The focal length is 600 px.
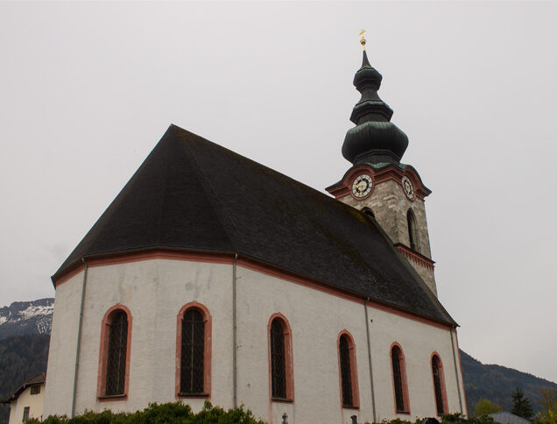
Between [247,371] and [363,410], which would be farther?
[363,410]

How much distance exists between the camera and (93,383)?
17.0 m

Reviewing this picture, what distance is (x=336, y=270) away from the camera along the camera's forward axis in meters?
23.6

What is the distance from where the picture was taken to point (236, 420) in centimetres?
1380

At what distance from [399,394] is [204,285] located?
10742 mm

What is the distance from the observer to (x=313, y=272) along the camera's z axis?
862 inches

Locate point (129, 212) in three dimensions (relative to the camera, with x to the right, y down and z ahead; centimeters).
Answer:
(-500, 1, 2009)

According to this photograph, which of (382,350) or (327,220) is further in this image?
(327,220)

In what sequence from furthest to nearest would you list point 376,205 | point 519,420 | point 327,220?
point 519,420, point 376,205, point 327,220

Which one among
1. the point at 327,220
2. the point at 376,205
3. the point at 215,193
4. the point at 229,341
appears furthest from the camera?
the point at 376,205

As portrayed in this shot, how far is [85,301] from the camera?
1822 centimetres

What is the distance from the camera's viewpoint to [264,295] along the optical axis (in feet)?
63.6

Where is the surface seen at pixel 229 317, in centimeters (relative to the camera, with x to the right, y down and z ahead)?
(-149, 317, 1803)

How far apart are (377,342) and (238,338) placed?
7.74 meters

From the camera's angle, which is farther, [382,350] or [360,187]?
[360,187]

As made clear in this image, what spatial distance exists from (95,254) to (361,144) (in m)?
22.0

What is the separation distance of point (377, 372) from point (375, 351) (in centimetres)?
79

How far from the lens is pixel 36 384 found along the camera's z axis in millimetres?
34844

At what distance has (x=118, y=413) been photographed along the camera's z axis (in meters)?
15.7

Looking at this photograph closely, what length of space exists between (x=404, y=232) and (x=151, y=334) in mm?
19660

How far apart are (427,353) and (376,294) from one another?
4383 millimetres

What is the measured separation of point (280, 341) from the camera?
19781 millimetres

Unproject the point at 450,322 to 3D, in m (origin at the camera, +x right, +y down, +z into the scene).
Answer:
(8.30, 5.34, 28.95)
